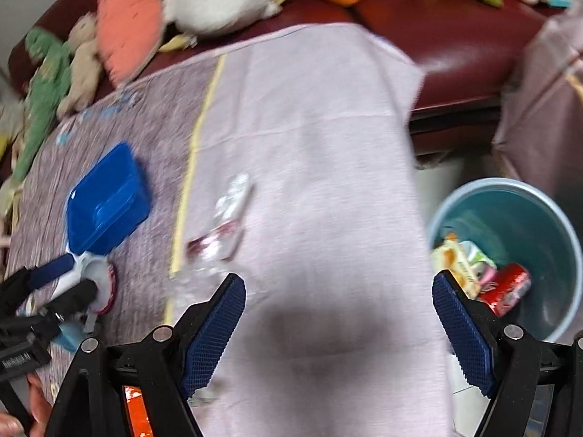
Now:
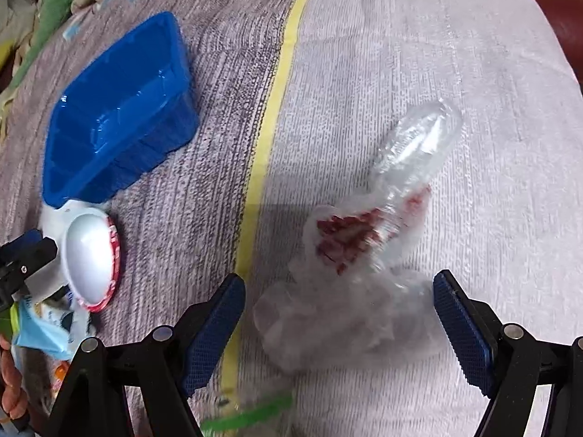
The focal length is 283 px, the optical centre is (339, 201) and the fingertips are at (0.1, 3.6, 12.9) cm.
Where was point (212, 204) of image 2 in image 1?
[160, 248]
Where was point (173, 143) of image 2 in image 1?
[139, 218]
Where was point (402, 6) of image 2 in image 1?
[256, 109]
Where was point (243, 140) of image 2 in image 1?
[173, 212]
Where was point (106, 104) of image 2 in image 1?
[100, 198]
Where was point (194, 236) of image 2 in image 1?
[152, 266]
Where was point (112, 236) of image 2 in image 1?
[110, 270]
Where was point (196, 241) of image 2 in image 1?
[154, 268]
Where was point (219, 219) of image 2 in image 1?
[163, 255]
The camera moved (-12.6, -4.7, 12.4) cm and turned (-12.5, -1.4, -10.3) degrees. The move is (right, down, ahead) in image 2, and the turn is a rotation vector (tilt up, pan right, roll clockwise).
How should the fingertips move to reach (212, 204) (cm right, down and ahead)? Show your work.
Same point in image 1: (160, 248)
Lens distortion: too large to triangulate
Depth ≈ 16.4 cm
Right of the camera ≈ -7.9 cm
Down from the camera ≈ 0.2 cm
Offset = (right, down, depth) - fingertips = (-7.9, 0.2, 16.4) - (0.1, 3.6, 12.9) = (-8.0, -3.4, 3.5) cm
Between the fingers? no
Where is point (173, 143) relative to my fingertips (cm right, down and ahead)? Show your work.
Same point in image 1: (139, 218)
Lens distortion: too large to triangulate
Depth ≈ 16.4 cm
Right of the camera ≈ -11.1 cm
Down from the camera ≈ -3.9 cm
Offset = (right, down, depth) - fingertips = (-11.1, -3.9, 16.4) - (0.1, 3.6, 12.9) = (-11.2, -7.5, 3.5) cm
Between the fingers? no
